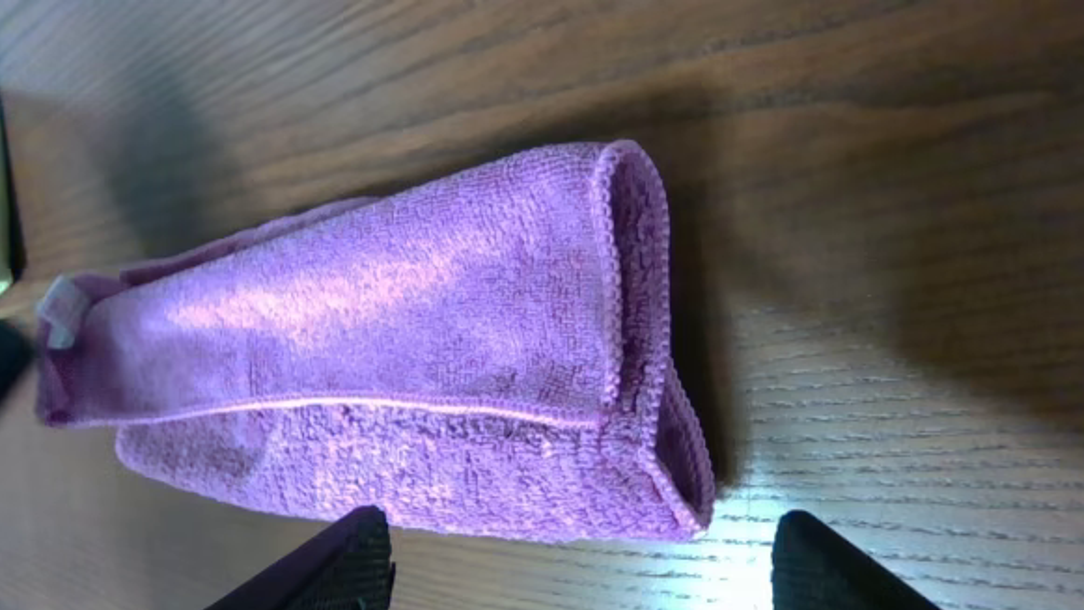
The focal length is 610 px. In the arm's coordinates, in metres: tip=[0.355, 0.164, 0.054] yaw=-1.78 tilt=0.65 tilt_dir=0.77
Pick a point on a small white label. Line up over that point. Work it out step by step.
Small white label: at (66, 301)
Where the gripper would land: (697, 471)
Gap right in the picture: about -0.278 m
Gap up in the picture: about 0.032 m
Picture right, in the arm's axes = (cos(yaw), sin(yaw)) = (cos(-1.78), sin(-1.78)) = (-0.208, -0.978)
Picture up, in the arm's axes = (-sin(yaw), cos(yaw)) = (0.978, -0.208)
Move = gap right * picture right + gap up * picture up = -0.278 * (-0.208, -0.978) + 0.032 * (0.978, -0.208) = (0.089, 0.265) m
Goal = tip + move = (0.355, 0.164) + (0.089, 0.265) = (0.444, 0.429) m
Length of the move = sqrt(0.089^2 + 0.265^2) = 0.280 m
Lined up before the move (within 0.02 m)? 0.280 >= 0.02, so no
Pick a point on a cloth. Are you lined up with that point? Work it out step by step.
Cloth: at (392, 355)
Where the gripper would land: (697, 471)
Gap right in the picture: about -0.092 m
Gap up in the picture: about 0.020 m
Picture right, in the arm's axes = (cos(yaw), sin(yaw)) = (cos(-1.78), sin(-1.78)) = (-0.208, -0.978)
Picture up, in the arm's axes = (-sin(yaw), cos(yaw)) = (0.978, -0.208)
Move = gap right * picture right + gap up * picture up = -0.092 * (-0.208, -0.978) + 0.020 * (0.978, -0.208) = (0.039, 0.086) m
Goal = tip + move = (0.355, 0.164) + (0.039, 0.086) = (0.394, 0.250) m
Length of the move = sqrt(0.039^2 + 0.086^2) = 0.094 m
Lined up (within 0.02 m)? 0.094 >= 0.02, so no
